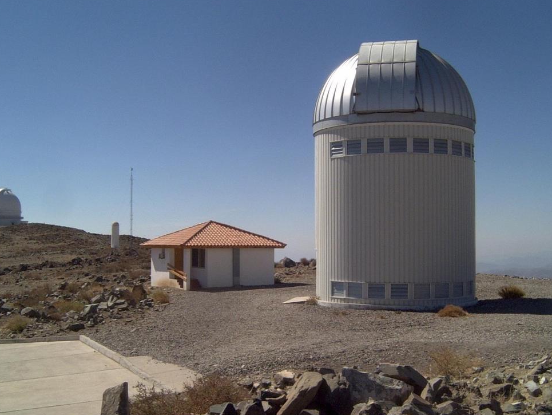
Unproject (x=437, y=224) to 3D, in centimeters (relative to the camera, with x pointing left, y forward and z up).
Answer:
(-490, 1776, -52)

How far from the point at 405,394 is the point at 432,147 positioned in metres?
11.8

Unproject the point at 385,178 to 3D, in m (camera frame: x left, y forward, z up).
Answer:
(-3.28, 17.56, 0.88)

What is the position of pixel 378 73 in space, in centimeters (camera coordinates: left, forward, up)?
(-311, 1763, 404)

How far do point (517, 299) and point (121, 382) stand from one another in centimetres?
1432

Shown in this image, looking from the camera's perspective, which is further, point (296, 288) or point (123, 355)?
point (296, 288)

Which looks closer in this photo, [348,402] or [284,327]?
[348,402]

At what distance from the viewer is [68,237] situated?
58234 millimetres

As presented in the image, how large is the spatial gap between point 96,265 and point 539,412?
3753 cm

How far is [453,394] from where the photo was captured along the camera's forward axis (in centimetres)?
767

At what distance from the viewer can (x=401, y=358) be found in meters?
10.1

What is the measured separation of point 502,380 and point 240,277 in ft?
69.1

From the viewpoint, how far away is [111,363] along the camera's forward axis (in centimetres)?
1152

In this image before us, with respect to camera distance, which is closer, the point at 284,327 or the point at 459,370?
the point at 459,370

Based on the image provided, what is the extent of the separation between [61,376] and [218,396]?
4490mm

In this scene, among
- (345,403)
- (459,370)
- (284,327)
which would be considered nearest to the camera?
(345,403)

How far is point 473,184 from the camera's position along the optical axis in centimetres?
1933

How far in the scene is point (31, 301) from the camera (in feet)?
68.1

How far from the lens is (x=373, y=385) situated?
7115mm

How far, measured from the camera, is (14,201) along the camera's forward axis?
68.0 meters

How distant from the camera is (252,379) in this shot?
30.0 feet

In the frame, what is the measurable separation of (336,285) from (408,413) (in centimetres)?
1202

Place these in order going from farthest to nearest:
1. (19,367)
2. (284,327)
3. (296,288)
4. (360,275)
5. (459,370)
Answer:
1. (296,288)
2. (360,275)
3. (284,327)
4. (19,367)
5. (459,370)
